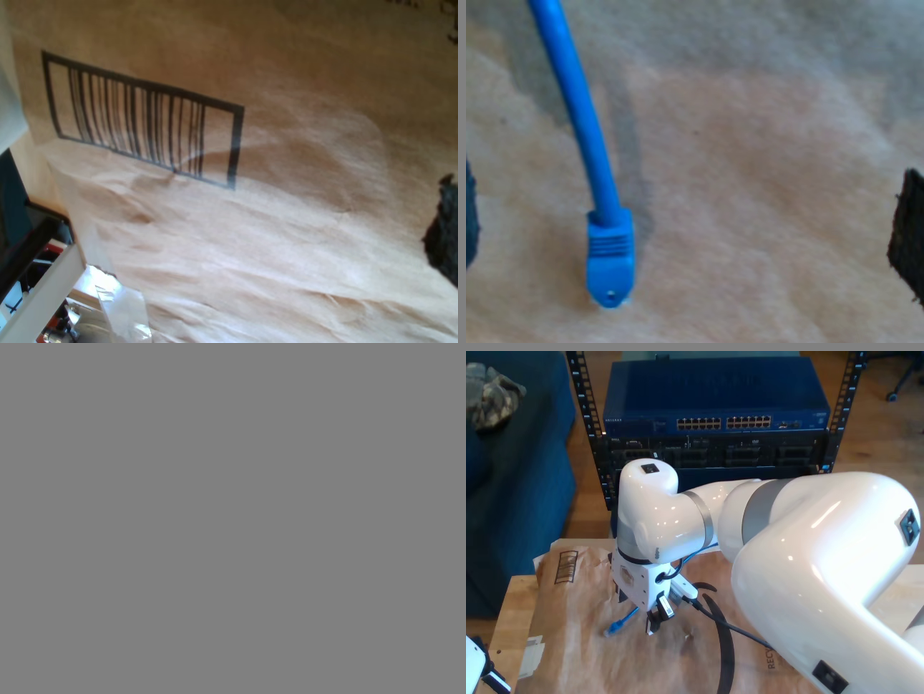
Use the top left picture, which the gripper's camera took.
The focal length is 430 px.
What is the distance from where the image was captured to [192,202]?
7.13 inches

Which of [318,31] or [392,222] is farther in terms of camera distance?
[392,222]

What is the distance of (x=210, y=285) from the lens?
0.278 metres

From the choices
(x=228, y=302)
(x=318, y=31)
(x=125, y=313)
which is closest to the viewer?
(x=318, y=31)

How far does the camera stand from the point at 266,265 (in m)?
0.213

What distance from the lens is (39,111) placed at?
171 millimetres

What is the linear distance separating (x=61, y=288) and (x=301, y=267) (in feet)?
1.194

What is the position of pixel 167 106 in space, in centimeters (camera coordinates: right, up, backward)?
(-2.0, 2.2, -14.5)

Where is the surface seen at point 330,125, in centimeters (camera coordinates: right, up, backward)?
(3.0, 1.4, -12.8)

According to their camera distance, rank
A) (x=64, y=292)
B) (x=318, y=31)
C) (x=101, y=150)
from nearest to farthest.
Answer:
(x=318, y=31), (x=101, y=150), (x=64, y=292)

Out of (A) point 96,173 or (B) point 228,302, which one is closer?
(A) point 96,173

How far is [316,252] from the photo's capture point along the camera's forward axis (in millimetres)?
180

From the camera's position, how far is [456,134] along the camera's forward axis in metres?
0.117

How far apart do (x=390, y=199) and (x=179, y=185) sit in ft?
0.259

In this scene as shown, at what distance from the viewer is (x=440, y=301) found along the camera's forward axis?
192mm

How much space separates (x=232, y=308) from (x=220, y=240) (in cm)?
10.1

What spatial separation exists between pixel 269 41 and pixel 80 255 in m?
0.434

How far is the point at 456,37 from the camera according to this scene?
108 millimetres

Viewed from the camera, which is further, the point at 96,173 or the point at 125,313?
the point at 125,313

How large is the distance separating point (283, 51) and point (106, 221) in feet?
0.521

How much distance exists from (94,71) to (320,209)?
0.297 feet

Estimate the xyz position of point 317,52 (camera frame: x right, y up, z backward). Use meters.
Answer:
(0.025, 0.033, -0.119)

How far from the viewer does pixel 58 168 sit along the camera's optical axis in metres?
0.204
